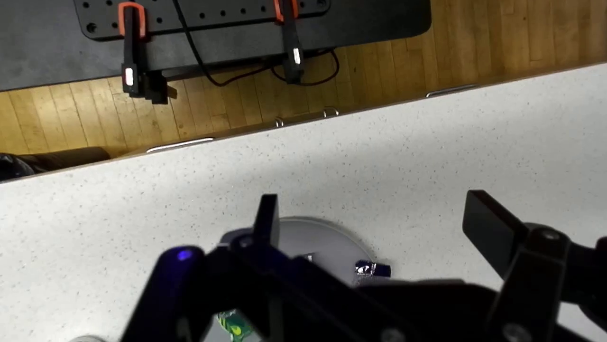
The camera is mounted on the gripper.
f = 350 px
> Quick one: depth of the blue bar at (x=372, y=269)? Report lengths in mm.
Estimated at 435 millimetres.
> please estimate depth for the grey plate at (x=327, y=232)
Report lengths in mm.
It's about 424 millimetres away.
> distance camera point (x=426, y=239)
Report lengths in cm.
Maybe 46.1 centimetres.
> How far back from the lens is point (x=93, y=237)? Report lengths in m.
0.381 metres from the camera.
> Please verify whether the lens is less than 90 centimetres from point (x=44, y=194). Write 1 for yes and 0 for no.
1
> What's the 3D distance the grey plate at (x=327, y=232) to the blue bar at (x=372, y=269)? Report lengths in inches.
3.0 inches
